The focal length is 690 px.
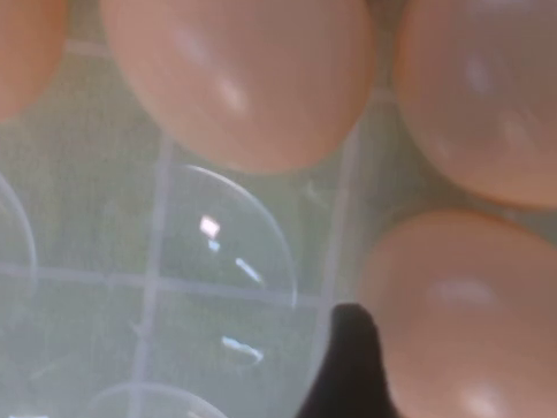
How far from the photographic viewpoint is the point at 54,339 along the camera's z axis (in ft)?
0.508

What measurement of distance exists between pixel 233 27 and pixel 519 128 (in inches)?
2.04

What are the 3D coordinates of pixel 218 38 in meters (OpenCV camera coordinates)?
(-0.010, -0.027, 0.112)

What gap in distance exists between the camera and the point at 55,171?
0.490ft

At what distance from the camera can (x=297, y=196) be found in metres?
0.155

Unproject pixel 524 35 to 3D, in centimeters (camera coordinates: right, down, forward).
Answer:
(4.2, -2.9, 12.0)

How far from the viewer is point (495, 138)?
122 mm

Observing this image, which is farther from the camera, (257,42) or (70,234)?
(70,234)

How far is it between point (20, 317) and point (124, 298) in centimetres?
2.3

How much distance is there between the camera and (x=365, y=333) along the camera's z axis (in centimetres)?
10.1

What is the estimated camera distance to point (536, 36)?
4.71 inches

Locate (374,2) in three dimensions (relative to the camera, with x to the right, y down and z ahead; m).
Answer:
(0.019, -0.041, 0.141)

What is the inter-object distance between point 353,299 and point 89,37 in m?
0.081

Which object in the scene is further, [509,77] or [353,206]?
[353,206]

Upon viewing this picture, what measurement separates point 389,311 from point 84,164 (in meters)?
0.071

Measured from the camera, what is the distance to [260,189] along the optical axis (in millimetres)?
154

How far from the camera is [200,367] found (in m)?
0.159

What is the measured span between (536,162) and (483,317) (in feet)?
0.098

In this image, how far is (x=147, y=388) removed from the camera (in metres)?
0.158

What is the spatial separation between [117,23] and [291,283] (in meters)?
0.071

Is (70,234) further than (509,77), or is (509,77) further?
(70,234)
